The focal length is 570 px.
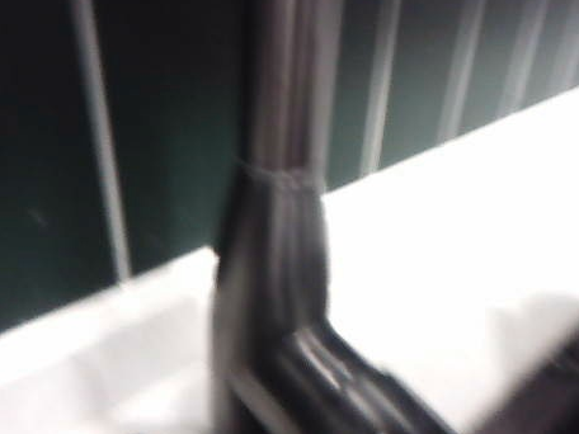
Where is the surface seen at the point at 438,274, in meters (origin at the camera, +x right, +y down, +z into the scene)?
(0.095, 0.037, 0.361)

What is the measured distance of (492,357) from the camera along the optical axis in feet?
1.00

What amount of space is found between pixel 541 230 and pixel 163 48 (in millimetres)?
311

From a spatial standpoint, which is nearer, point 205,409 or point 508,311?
point 205,409

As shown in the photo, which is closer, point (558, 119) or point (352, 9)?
point (352, 9)

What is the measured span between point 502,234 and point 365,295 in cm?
12.8

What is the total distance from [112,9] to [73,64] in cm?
2.2

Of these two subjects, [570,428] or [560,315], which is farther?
[560,315]

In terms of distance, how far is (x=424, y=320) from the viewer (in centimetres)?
32.5

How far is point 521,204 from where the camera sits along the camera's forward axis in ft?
1.42

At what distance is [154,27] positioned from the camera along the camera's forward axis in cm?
20.2

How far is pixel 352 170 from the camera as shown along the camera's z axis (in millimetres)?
311

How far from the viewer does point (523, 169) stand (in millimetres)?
442

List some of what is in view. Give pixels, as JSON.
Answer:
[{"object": "faucet", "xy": [277, 305]}]

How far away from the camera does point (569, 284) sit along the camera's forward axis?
14.19 inches

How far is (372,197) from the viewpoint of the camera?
1.080 ft

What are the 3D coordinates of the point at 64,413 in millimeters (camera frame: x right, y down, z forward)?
(-91, 80, 238)

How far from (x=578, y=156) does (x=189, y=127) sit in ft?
1.30
